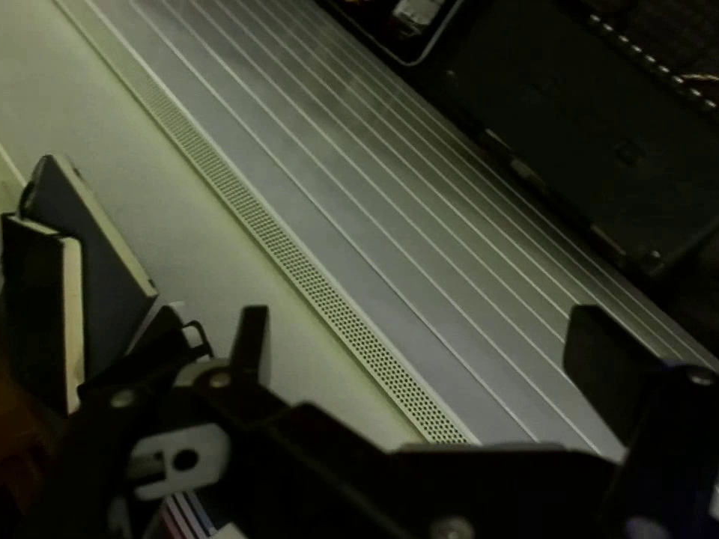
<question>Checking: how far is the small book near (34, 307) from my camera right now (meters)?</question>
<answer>around 0.407 meters</answer>
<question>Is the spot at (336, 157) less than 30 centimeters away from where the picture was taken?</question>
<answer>no</answer>
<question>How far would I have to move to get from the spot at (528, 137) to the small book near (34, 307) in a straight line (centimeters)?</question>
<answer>around 76.2 centimeters</answer>
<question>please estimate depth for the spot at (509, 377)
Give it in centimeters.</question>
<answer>around 54.6 centimeters</answer>
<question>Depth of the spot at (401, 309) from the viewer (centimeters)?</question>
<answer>around 52.6 centimeters</answer>
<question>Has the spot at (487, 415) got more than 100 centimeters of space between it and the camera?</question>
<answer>no</answer>
